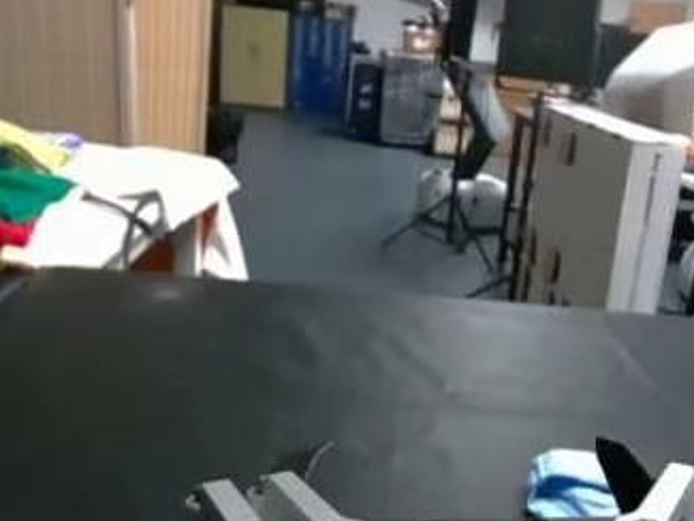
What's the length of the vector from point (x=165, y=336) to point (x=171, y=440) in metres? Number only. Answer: 0.143
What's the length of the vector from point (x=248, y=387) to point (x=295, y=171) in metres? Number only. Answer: 4.591
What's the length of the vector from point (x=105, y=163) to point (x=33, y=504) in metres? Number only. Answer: 0.806
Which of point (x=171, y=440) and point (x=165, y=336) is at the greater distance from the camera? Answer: point (x=165, y=336)
